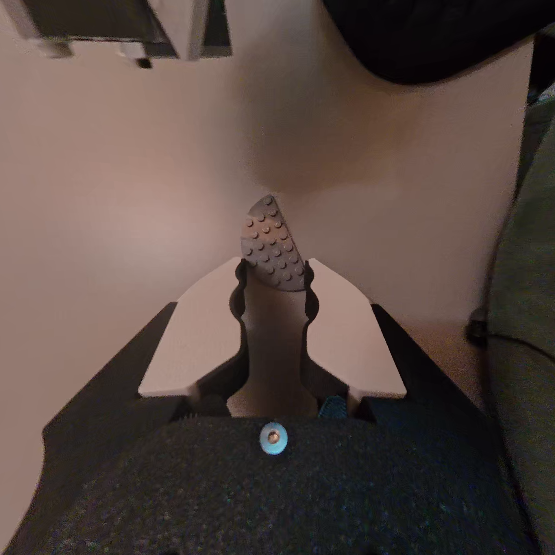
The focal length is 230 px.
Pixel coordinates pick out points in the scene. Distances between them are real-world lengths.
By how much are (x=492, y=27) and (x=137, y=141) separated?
223 mm

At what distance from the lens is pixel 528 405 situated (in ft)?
0.34

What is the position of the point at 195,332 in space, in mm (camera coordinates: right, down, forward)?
(-27, 18, 78)

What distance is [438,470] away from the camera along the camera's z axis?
0.05 m

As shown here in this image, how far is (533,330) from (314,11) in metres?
0.23

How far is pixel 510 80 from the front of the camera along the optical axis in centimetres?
14.8

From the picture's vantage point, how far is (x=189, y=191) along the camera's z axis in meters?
0.15

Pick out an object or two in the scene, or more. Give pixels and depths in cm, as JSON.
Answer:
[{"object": "grey rounded studded plate", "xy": [270, 246], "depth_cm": 14.7}]

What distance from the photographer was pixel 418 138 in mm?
149

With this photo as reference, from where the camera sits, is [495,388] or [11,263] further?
[11,263]

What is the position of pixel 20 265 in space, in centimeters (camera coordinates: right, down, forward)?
(-16.9, -0.8, 15.4)

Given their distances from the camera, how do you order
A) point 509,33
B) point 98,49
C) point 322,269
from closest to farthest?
point 322,269 → point 509,33 → point 98,49

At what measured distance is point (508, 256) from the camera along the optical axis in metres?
0.12

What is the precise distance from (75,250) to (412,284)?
0.714 feet

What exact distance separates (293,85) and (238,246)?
11.2 centimetres

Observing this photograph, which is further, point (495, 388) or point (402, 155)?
point (402, 155)

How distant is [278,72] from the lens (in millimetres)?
154

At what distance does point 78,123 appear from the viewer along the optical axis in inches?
6.17
